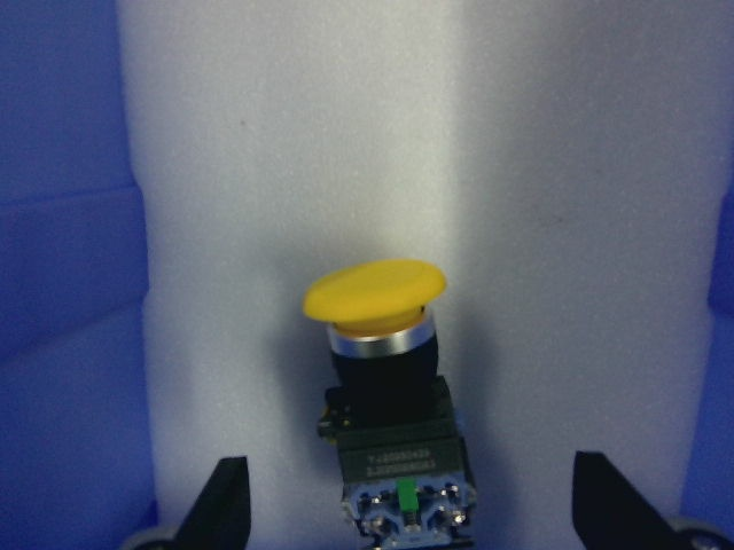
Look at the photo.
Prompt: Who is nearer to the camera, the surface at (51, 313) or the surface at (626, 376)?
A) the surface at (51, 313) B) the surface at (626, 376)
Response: A

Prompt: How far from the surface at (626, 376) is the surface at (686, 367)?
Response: 18mm

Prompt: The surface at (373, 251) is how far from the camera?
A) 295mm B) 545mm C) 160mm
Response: C

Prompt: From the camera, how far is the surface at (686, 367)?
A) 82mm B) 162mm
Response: B

